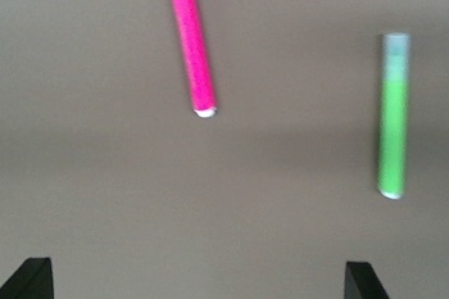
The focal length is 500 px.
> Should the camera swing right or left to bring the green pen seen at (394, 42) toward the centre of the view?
Right.
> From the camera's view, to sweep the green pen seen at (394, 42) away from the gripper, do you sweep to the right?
Yes.
